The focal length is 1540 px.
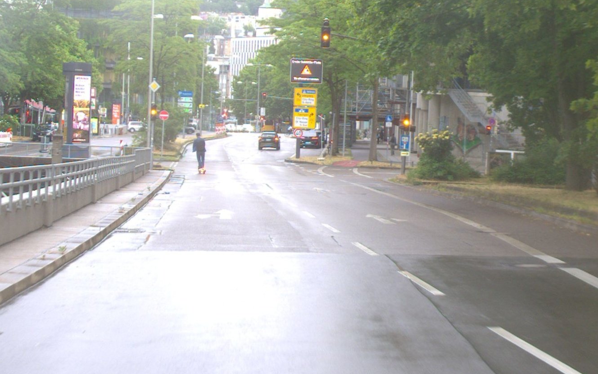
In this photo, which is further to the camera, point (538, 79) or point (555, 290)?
point (538, 79)

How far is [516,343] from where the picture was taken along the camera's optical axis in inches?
481

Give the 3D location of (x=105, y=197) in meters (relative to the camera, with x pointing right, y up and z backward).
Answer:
(-4.36, -0.23, -34.76)

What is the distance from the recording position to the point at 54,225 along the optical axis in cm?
2455

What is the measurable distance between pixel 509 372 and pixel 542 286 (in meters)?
6.96

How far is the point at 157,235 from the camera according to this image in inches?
1018

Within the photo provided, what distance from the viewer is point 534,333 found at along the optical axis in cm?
1327

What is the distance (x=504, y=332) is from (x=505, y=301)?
2.78m

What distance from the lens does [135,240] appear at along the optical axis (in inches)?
965

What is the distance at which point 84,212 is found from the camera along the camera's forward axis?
29.5 meters

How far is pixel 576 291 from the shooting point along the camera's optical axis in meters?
17.0

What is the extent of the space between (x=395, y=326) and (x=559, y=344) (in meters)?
1.66

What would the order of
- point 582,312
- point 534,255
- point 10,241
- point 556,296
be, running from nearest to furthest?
point 582,312
point 556,296
point 10,241
point 534,255

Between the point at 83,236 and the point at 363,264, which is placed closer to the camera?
the point at 363,264

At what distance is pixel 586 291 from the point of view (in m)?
17.0

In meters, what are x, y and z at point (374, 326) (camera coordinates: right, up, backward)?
(0.66, -1.20, -13.39)

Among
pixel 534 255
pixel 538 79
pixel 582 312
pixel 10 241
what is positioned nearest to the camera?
pixel 582 312

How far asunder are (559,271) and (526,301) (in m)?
4.25

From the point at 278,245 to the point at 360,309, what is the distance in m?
8.99

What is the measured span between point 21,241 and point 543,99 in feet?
107

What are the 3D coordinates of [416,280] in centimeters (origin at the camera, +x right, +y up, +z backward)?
(138, -108, -1802)

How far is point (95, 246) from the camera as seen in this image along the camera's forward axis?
21669 mm

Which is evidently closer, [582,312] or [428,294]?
[582,312]
